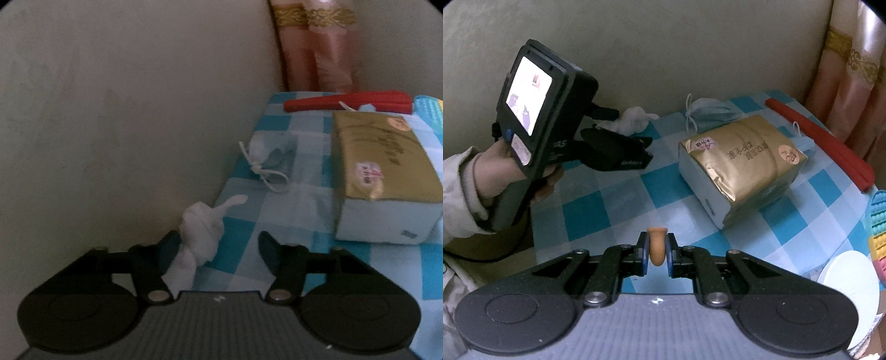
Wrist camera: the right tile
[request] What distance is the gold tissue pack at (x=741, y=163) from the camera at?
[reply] about 0.192 metres
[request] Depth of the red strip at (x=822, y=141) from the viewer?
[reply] about 0.276 metres
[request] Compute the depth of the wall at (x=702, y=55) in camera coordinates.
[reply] about 0.267 metres
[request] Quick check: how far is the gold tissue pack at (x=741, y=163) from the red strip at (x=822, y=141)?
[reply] about 0.234 metres
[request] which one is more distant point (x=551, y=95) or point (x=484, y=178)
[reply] point (x=484, y=178)
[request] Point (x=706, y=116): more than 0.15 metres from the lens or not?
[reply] yes
